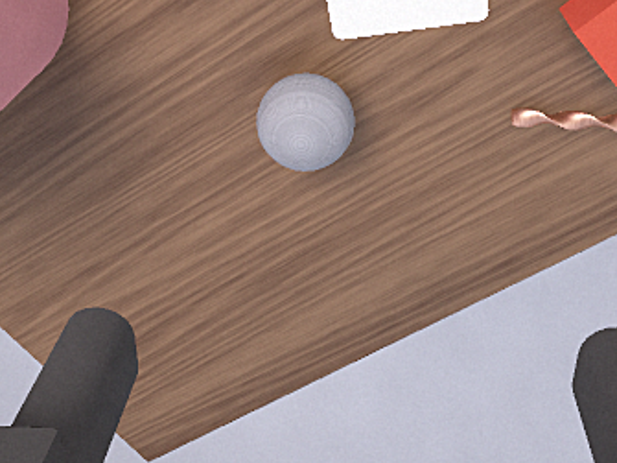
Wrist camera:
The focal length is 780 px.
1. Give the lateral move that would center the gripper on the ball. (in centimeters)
2 cm to the left.
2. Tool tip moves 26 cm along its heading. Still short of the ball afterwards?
No.
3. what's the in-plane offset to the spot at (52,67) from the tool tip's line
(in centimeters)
11 cm to the left; 0 cm up.
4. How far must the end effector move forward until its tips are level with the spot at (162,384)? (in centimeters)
15 cm.
